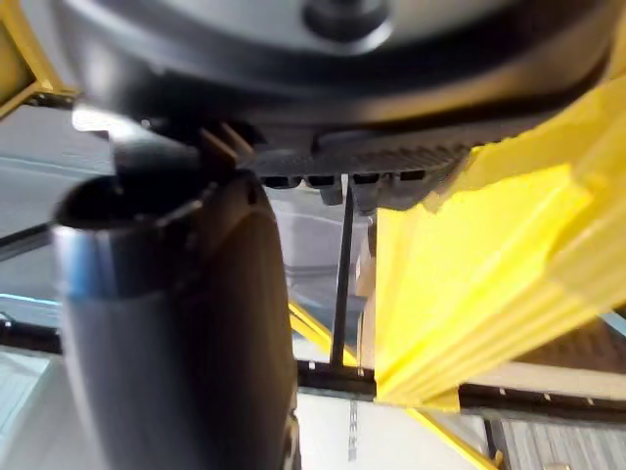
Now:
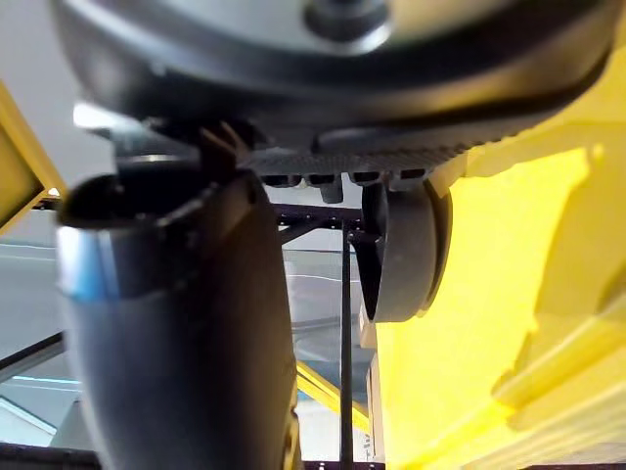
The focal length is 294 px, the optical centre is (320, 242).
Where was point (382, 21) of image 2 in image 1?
moved
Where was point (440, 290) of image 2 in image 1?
hidden
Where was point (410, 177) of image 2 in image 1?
on the gripper
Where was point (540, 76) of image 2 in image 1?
on the gripper
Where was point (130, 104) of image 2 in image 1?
on the gripper
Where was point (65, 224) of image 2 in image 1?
on the gripper
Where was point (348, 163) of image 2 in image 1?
on the gripper
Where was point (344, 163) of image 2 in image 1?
on the gripper
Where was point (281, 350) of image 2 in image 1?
on the gripper
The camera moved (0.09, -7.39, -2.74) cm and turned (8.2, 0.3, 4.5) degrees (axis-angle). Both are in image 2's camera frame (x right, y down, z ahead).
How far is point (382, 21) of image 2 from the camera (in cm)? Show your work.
Match in image 1: it moved, so can't triangulate
Estimated depth ≈ 4.2 cm
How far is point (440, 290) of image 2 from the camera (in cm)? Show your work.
Match in image 1: hidden, so can't triangulate
Estimated depth ≈ 19.2 cm
